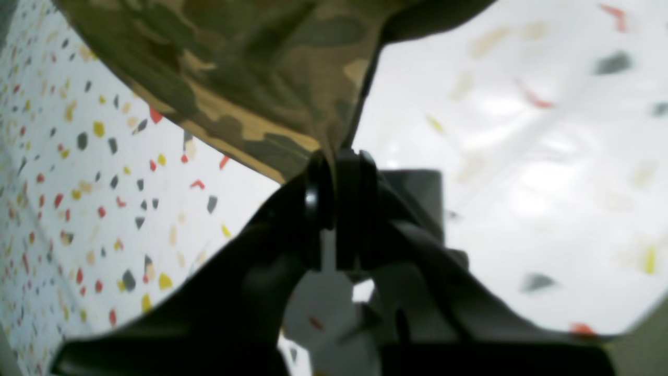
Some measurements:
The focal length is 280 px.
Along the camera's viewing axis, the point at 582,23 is 4in out.
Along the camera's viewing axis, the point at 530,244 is 4in out.
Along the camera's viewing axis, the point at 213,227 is 7in out.
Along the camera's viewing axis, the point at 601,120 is 4in out.
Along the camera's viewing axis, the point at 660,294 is 3in out.
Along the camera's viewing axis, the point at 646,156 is 3in out.
